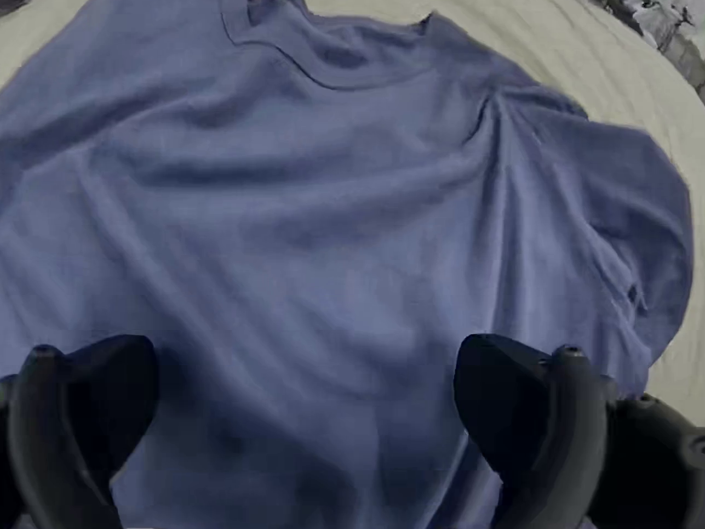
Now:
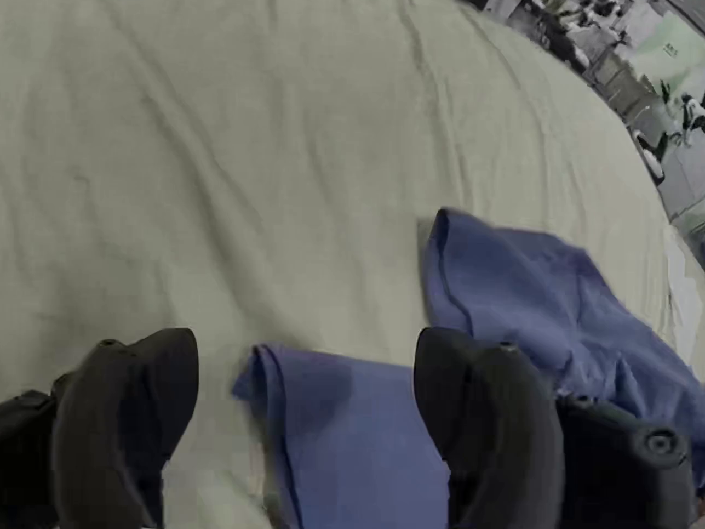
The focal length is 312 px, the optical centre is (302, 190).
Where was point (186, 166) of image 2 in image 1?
[541, 66]
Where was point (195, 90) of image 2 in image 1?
[511, 29]
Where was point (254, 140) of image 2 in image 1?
[554, 61]
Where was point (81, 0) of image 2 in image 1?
out of view
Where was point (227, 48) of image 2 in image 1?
[502, 10]
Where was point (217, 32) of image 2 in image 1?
out of view
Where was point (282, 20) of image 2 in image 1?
out of view
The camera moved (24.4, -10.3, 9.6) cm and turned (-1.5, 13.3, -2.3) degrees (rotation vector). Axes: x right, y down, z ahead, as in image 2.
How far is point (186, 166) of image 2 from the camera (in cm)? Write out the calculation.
Match in image 1: (541, 66)
Lens distortion: too large to triangulate
Depth by eye ~ 17.5 cm
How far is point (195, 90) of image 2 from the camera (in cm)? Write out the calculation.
Match in image 1: (511, 29)
Lens distortion: too large to triangulate
Depth by eye ~ 20.5 cm
